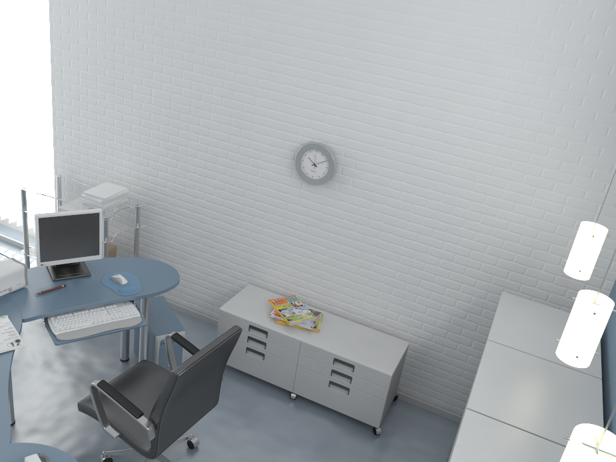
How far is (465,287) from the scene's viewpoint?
146 inches

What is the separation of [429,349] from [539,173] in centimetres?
138

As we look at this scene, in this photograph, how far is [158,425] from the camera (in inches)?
110

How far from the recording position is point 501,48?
3.19m

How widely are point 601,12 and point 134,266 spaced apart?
118 inches

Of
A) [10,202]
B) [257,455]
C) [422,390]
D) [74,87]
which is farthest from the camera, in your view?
[10,202]

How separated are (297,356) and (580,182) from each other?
6.56ft

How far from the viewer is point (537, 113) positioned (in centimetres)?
322

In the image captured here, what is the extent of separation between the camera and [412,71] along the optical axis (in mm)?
3418

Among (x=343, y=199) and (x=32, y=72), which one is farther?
(x=32, y=72)

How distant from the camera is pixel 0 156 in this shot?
5.17m

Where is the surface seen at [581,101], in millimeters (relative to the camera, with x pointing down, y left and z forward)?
(-682, -1441, 3109)

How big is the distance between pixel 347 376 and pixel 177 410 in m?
1.24

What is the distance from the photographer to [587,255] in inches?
108

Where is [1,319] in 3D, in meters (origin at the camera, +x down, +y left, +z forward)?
(0.46, 1.59, 3.07)

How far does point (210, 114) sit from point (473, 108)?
1766 millimetres

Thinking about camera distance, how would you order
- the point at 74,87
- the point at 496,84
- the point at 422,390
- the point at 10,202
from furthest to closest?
the point at 10,202
the point at 74,87
the point at 422,390
the point at 496,84

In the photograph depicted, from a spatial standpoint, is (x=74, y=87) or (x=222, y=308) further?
(x=74, y=87)

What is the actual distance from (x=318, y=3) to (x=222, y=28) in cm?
69

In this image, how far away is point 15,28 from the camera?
15.0 ft

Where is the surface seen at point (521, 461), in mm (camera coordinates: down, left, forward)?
(833, -772, 2141)

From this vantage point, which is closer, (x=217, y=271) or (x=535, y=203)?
(x=535, y=203)

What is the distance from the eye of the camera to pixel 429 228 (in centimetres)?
368
